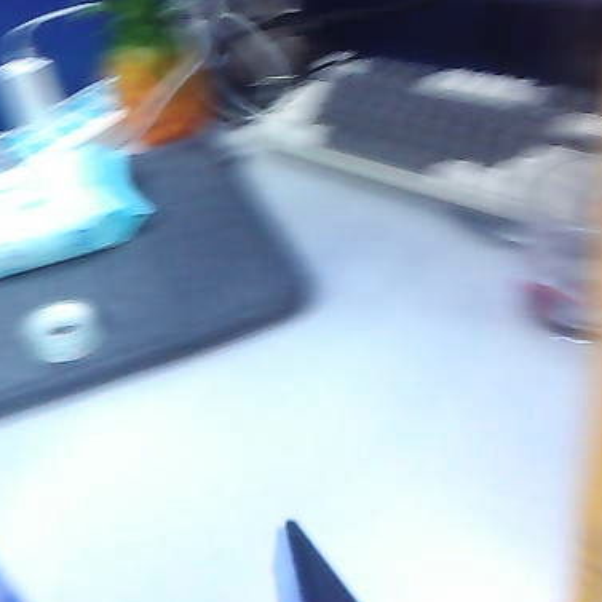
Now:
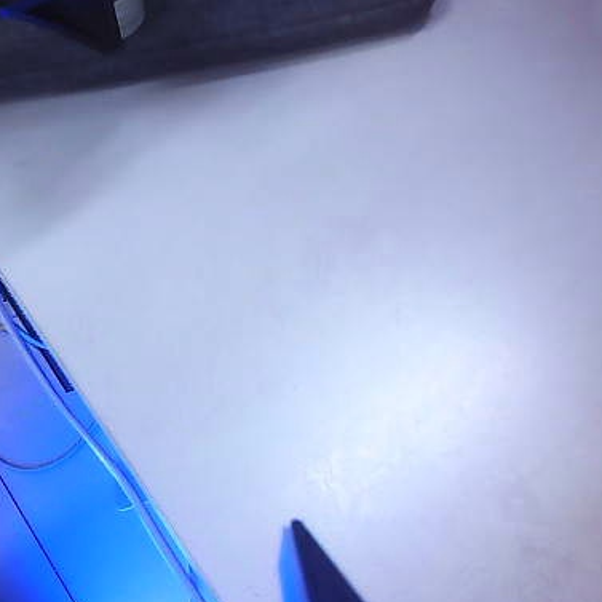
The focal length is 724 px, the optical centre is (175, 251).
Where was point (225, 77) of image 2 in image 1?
[165, 372]
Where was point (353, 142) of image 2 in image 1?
[266, 408]
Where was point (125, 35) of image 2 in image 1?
[83, 353]
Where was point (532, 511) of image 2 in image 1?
out of view
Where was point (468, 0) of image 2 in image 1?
[342, 287]
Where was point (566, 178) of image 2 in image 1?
[432, 411]
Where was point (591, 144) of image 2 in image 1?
[448, 382]
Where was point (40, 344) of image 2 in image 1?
out of view
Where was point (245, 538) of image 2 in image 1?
out of view
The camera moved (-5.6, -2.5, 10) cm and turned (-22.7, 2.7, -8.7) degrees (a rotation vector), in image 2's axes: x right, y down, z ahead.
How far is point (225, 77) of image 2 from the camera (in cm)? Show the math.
In image 1: (165, 372)
Lens distortion: small
Corrected for the turn = (165, 372) rotated by (22.7, -2.7, 8.7) degrees = (134, 76)
Disparity in x = 134 − 225 = -91 px
Pixels from centre = 134 − 175 = -41 px
Depth = (focal length × move right − pixels from centre × move ahead) ÷ disparity = (724 × (-5.6) − (-41) × 10) ÷ (-91) = (-4054.4 − (-410)) ÷ (-91) = -3644.4 ÷ (-91) = 40.0 cm
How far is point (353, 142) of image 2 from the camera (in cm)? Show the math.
In image 1: (266, 408)
Lens distortion: small
Corrected for the turn = (266, 408) rotated by (22.7, -2.7, 8.7) degrees = (228, 128)
Disparity in x = 228 − 353 = -125 px
Pixels from centre = 228 − 175 = 53 px
Depth = (focal length × move right − pixels from centre × move ahead) ÷ disparity = (724 × (-5.6) − 53 × 10) ÷ (-125) = (-4054.4 − 530) ÷ (-125) = -4584.4 ÷ (-125) = 36.7 cm
